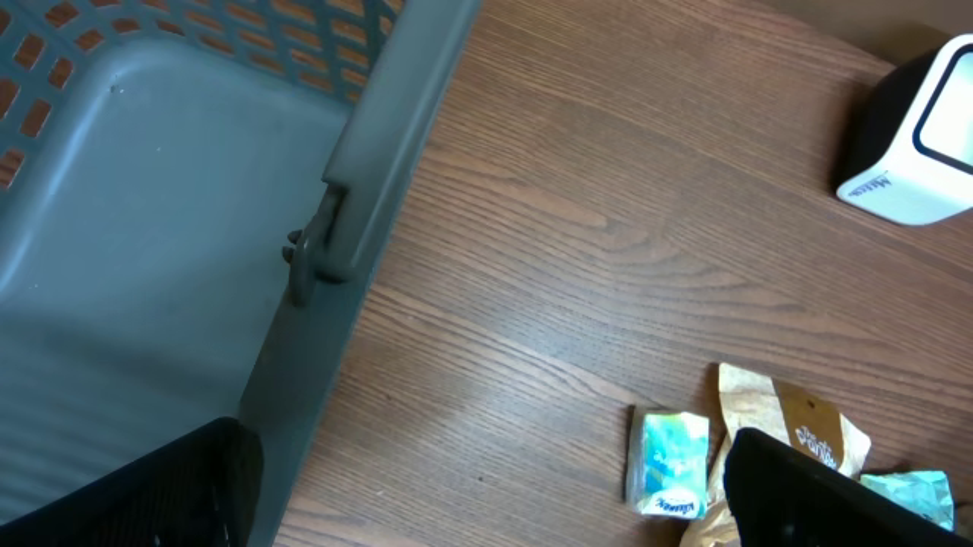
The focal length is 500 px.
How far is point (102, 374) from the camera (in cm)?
31.9
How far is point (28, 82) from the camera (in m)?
0.30
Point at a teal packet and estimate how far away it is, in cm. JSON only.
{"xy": [671, 435], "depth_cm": 35.5}
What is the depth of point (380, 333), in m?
0.37
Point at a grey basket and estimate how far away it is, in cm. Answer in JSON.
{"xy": [187, 105], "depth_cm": 34.8}
